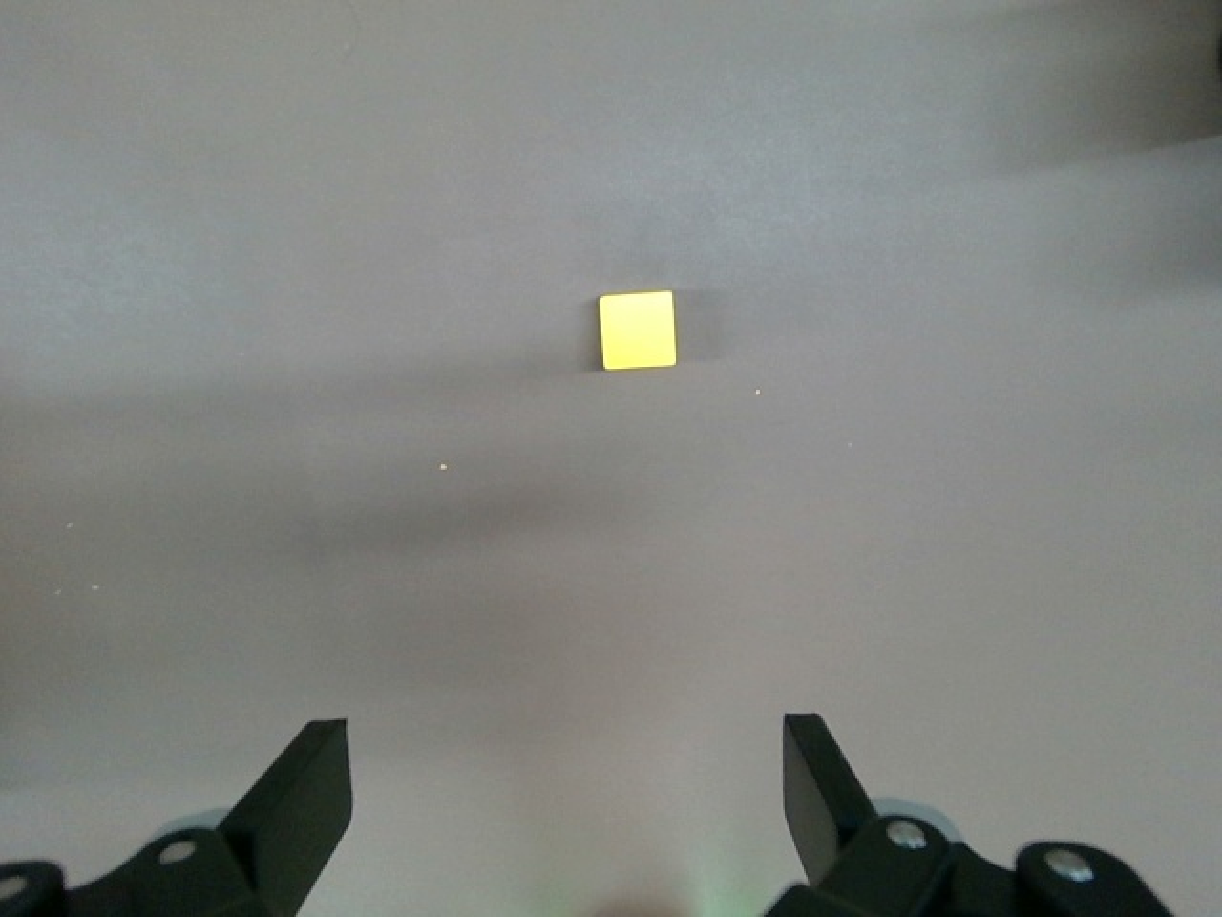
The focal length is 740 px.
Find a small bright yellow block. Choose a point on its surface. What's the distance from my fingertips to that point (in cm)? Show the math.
Where the fingertips would meet: pixel (566, 730), depth ~ 16.4 cm
Small bright yellow block: pixel (634, 319), depth ~ 49.6 cm
Forward = object depth - fingertip depth = 49.6 - 16.4 = 33.2 cm
Right of the fingertips ~ 2.4 cm
Down from the fingertips ~ -15.5 cm
Distance = sqrt(forward**2 + right**2 + down**2) = sqrt(33.2**2 + 2.4**2 + (-15.5)**2) = 36.7 cm
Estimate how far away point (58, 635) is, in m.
0.622
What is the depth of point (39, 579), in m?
0.609
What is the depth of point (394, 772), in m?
0.648
